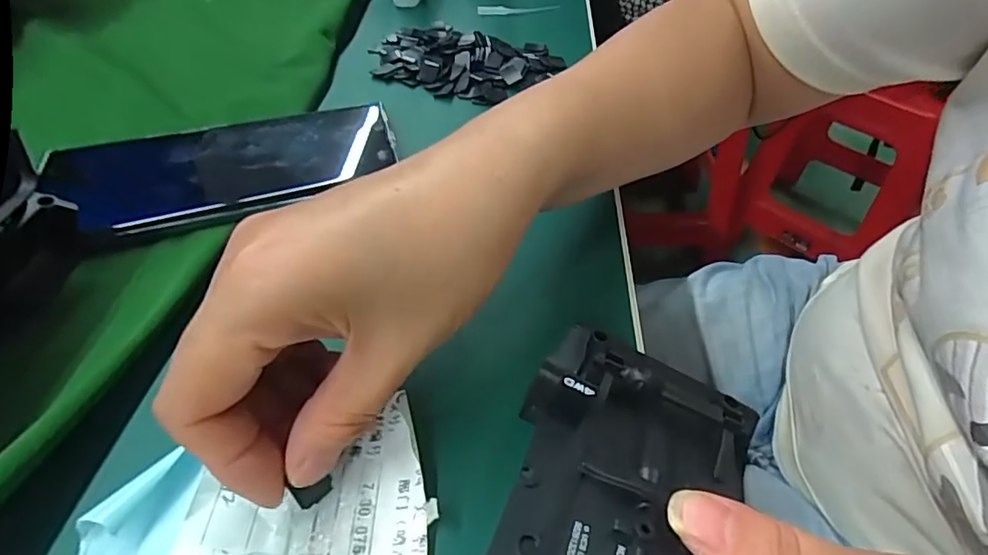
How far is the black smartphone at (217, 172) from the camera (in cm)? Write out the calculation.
Edges: (38, 191), (393, 136)
Physical span across the line of sight ≈ 17.3 cm
Span in the image = √((393 − 38)² + (191 − 136)²) = 359 px
Focal length ≈ 530 px
Distance = focal length × physical span ÷ span in the image = 530 × 17.3 ÷ 359 = 25.5 cm
